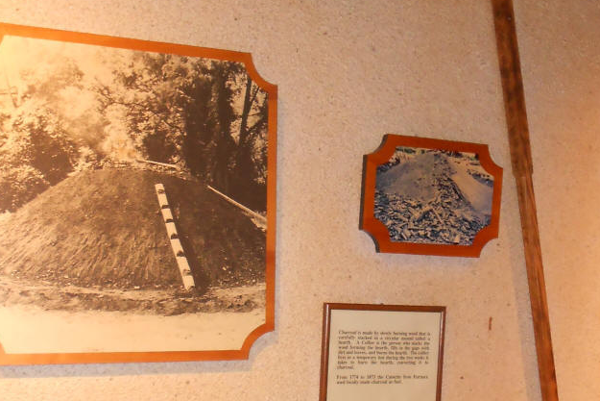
Report the depth value at the large sepia photograph at column 116, row 199. (in m) 1.83 meters.
The long wooden rake handle is how far from the camera (m)? 2.16 meters.
